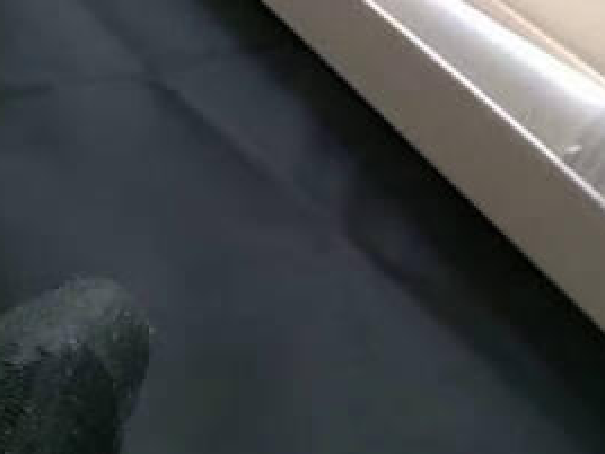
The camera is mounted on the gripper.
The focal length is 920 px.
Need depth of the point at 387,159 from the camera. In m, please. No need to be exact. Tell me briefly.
Close to 0.31 m.

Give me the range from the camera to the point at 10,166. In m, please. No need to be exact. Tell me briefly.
About 0.28 m from the camera.

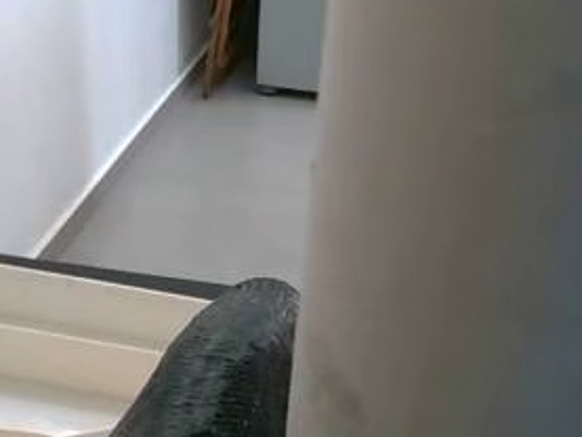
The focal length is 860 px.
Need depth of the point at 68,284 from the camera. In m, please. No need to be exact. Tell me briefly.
Close to 0.48 m.

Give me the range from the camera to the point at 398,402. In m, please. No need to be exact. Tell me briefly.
About 0.06 m from the camera.

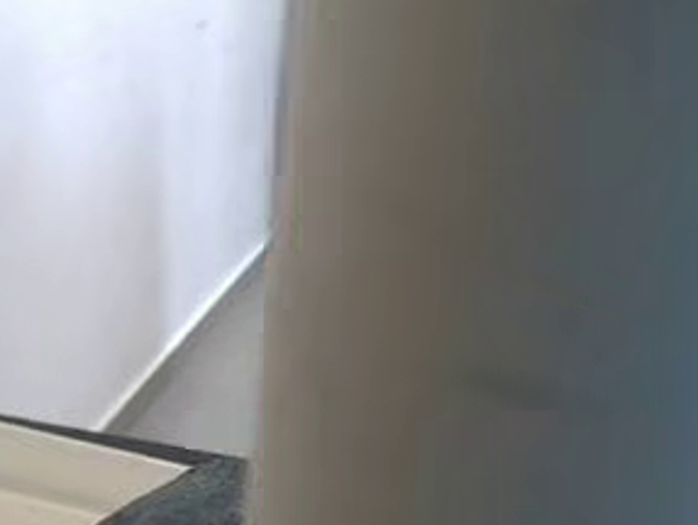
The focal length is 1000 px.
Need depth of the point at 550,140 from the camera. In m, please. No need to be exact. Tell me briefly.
Close to 0.05 m.

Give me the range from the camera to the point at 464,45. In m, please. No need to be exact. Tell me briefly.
About 0.05 m from the camera.

